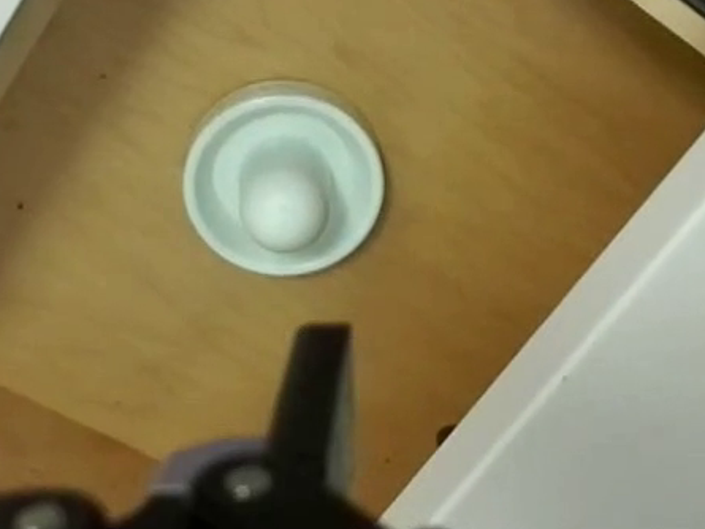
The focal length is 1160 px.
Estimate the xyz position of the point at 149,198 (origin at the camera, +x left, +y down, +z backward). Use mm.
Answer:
(103, -34, -603)

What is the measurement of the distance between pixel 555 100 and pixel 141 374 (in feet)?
0.879

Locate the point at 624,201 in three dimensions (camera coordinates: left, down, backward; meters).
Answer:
(-0.149, -0.034, -0.626)

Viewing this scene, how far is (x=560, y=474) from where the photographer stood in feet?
1.665

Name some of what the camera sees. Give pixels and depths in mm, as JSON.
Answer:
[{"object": "drawer", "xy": [436, 30], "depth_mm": 575}, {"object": "ball-shaped knob", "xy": [284, 206], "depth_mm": 565}]

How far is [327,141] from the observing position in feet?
1.918

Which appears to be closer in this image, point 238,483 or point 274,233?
point 238,483

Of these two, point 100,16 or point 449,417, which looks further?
point 449,417

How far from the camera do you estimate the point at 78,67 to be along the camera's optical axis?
1.875 feet

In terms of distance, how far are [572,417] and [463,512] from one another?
6.6 cm

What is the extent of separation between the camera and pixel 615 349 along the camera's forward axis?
0.479m

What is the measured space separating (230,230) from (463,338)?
151mm

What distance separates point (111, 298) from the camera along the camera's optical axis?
2.053 feet

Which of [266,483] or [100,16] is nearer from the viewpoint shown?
[266,483]

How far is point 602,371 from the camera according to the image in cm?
48.3

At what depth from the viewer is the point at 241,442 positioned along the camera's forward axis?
0.656 metres

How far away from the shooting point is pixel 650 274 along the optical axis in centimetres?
46.3

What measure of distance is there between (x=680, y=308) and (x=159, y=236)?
0.276 m
